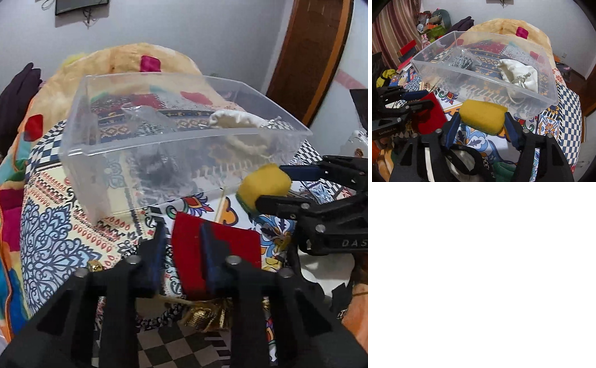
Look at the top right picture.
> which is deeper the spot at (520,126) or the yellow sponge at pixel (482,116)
the yellow sponge at pixel (482,116)
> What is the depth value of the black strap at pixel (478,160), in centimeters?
~6.9 centimeters
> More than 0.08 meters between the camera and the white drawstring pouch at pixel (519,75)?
yes
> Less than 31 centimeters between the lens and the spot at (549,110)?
yes
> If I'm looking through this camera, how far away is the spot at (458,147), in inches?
~3.3 inches
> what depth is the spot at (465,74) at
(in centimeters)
~9.5 centimeters
